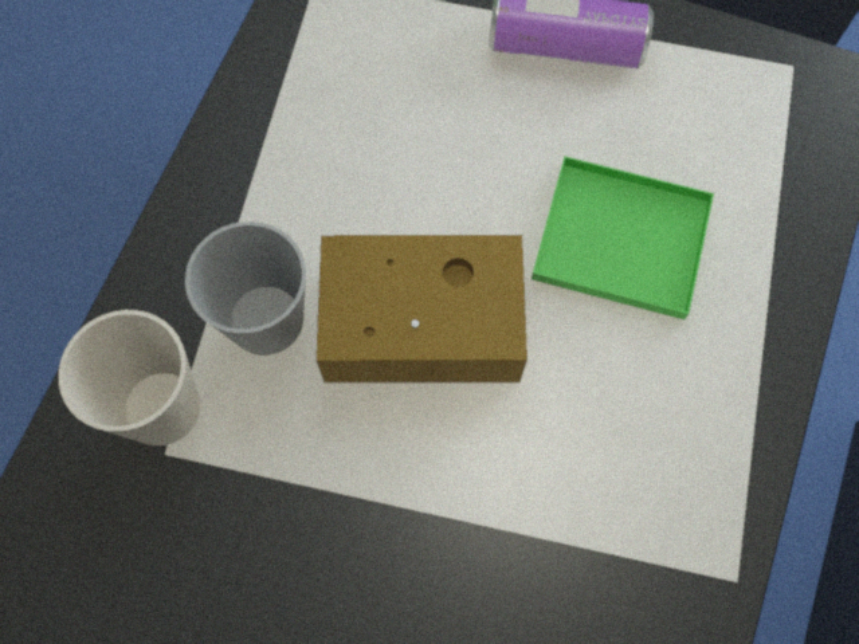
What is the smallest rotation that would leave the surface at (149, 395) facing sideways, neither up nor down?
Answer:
90 degrees
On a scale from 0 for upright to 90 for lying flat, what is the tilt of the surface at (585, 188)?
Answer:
90 degrees
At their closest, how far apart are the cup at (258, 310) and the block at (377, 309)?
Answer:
1 cm
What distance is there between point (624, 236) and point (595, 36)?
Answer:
17 cm
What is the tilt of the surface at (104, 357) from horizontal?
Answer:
83 degrees
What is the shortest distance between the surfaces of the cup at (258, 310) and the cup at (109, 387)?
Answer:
2 cm
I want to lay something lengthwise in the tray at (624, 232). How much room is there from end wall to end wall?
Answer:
12 cm
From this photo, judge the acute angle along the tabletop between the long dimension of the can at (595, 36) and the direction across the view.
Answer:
8 degrees
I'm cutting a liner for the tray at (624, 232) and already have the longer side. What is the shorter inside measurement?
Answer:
11 cm
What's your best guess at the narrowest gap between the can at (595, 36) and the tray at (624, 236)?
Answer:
9 cm
